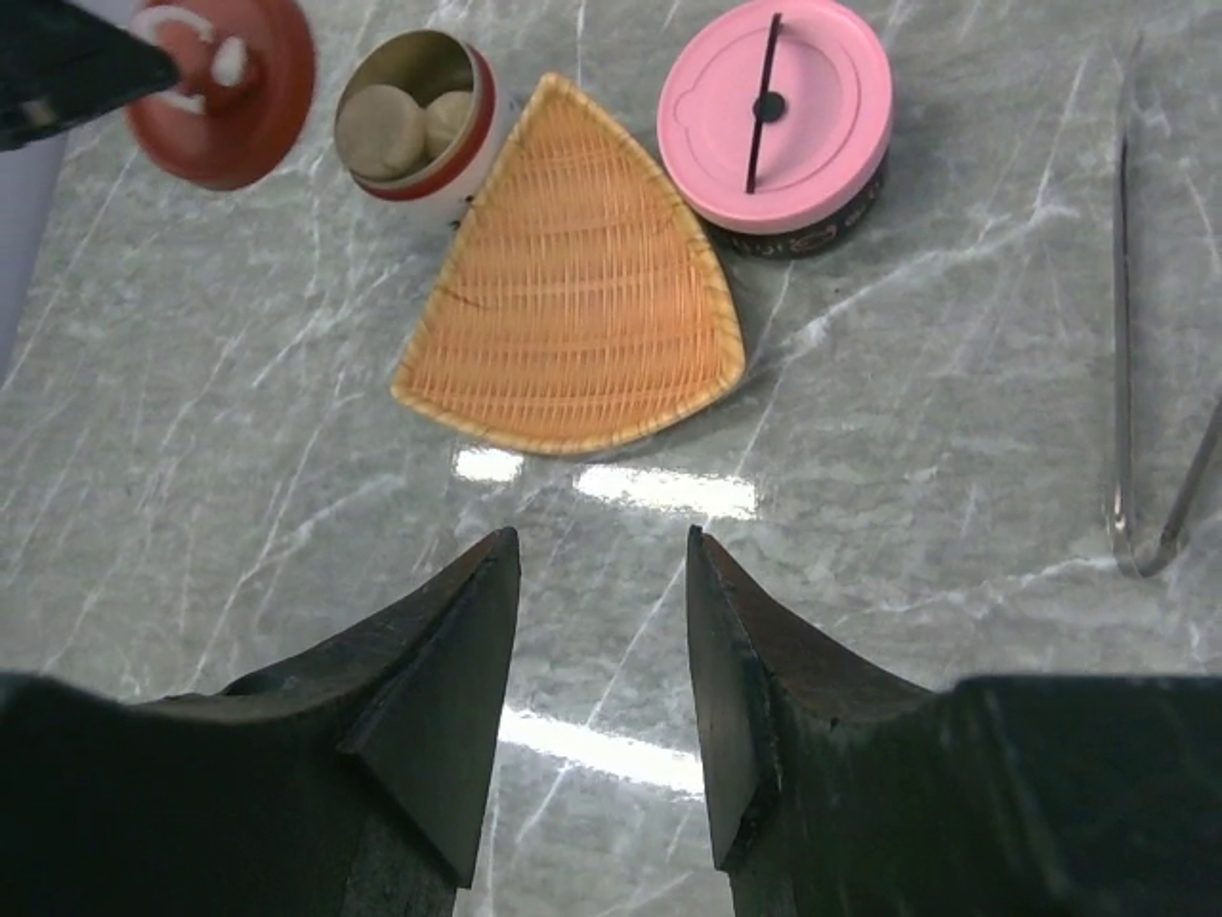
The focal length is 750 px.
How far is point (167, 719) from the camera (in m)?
0.04
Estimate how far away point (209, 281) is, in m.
0.62
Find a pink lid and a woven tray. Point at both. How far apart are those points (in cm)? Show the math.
Pink lid: pixel (821, 151), depth ≈ 38.0 cm
Woven tray: pixel (579, 329), depth ≈ 48.8 cm
Offset in the image plane ≈ 14.9 cm
Depth offset = 48.8 - 38.0 = 10.8 cm
Total distance = √(offset in the image plane² + depth offset²) = √(14.9² + 10.8²) = 18.4 cm
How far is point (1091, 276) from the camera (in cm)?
39.6
